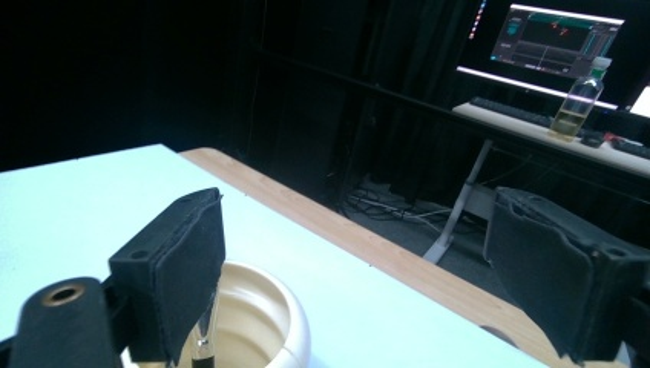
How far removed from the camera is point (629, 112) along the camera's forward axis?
1207 millimetres

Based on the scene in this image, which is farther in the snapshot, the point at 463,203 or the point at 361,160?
the point at 361,160

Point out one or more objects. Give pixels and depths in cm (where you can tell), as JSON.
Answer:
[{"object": "monitor", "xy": [560, 39], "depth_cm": 124.1}, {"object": "pen", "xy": [204, 341]}, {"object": "bottle", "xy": [578, 108], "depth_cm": 100.4}]

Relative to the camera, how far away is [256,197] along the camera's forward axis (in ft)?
1.669

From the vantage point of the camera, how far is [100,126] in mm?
1078

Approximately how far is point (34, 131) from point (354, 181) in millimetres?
1489

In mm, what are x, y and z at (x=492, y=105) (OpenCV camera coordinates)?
(661, -309, 1301)

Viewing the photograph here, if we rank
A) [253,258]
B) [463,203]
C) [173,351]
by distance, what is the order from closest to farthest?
1. [173,351]
2. [253,258]
3. [463,203]

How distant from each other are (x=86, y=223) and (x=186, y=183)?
0.138m

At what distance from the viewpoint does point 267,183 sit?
1.836ft

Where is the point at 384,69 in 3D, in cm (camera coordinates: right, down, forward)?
(29.6, -56.7, 165.3)

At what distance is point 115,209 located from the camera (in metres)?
0.382

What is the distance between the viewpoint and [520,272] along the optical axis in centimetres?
8.0

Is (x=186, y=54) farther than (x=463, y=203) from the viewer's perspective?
No

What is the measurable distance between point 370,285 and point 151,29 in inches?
44.27

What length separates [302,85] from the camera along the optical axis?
153.7cm

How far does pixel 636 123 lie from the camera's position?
1300 millimetres

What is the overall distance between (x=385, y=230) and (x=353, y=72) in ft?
2.816
